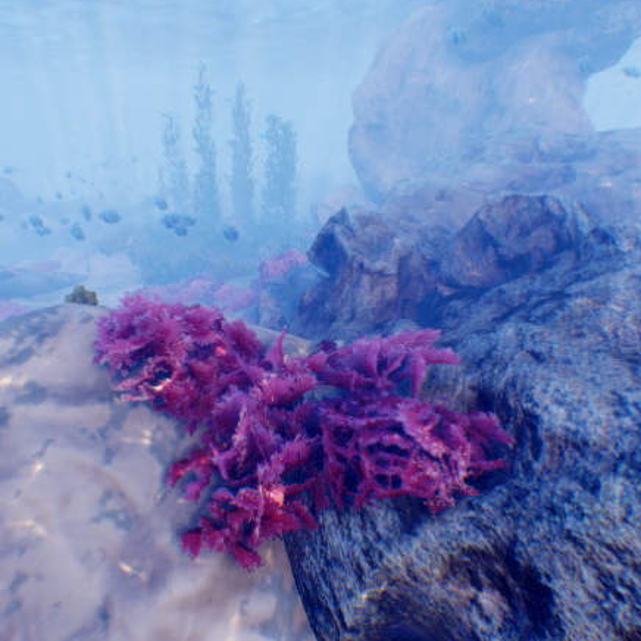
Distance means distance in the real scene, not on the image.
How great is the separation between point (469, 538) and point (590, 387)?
160 centimetres

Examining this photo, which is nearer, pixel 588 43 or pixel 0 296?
pixel 0 296

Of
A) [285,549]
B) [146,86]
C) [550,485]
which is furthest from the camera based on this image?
[146,86]

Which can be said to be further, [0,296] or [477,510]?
[0,296]

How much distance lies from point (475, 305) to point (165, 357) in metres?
4.53

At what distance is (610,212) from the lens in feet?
36.4

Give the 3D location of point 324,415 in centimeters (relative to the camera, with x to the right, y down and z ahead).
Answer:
(2, 85, 421)

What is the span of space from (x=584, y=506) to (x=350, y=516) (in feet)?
5.48

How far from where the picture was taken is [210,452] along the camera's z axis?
165 inches

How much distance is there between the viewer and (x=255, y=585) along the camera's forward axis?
381 centimetres

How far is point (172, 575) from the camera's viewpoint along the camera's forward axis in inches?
144

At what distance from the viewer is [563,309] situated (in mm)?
5351

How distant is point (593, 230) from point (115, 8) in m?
29.8

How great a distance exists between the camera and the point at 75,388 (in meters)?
4.21

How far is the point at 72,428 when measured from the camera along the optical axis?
158 inches

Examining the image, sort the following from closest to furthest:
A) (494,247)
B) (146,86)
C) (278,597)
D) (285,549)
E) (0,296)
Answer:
(278,597)
(285,549)
(494,247)
(0,296)
(146,86)

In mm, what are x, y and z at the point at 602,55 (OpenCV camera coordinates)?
(10432, -9898, 18191)

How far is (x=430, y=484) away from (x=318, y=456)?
3.49 feet

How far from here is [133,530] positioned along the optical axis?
12.4 feet

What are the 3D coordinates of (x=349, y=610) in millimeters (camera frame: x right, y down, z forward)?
(203, 2191, 3571)

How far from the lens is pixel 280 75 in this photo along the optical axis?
2021 inches

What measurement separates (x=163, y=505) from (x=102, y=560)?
615 millimetres

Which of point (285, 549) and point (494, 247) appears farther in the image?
point (494, 247)
